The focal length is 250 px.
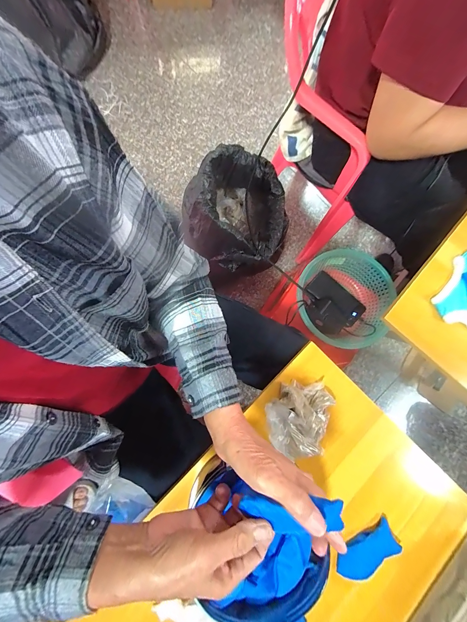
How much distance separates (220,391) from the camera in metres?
0.28

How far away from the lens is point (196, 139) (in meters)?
1.08

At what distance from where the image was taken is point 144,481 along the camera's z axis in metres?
0.44

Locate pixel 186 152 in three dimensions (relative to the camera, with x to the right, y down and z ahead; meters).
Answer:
(-0.200, -0.679, 1.065)

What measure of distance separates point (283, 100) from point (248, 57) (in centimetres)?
28.4

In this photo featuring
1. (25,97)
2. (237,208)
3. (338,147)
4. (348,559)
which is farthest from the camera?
(237,208)

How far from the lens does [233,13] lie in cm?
119.7

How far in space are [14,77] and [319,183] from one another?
710 millimetres

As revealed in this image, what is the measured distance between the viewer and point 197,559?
0.703 ft

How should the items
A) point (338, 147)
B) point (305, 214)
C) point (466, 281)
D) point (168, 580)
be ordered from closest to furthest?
1. point (168, 580)
2. point (466, 281)
3. point (338, 147)
4. point (305, 214)

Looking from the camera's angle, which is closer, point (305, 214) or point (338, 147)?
point (338, 147)

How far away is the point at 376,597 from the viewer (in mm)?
393

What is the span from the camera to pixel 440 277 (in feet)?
1.51

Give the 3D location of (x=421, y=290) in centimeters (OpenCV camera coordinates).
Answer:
(35.0, -3.8, 46.1)

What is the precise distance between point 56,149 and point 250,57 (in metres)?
1.52

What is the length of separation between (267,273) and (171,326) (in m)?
0.71

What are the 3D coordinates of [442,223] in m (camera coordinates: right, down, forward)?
(0.535, -0.224, 0.635)

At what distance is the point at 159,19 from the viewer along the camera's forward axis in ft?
3.95

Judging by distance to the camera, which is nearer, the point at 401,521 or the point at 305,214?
the point at 401,521

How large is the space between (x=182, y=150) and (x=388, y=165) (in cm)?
85.4

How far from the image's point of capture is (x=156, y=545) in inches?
8.99

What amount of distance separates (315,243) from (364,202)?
27.1cm
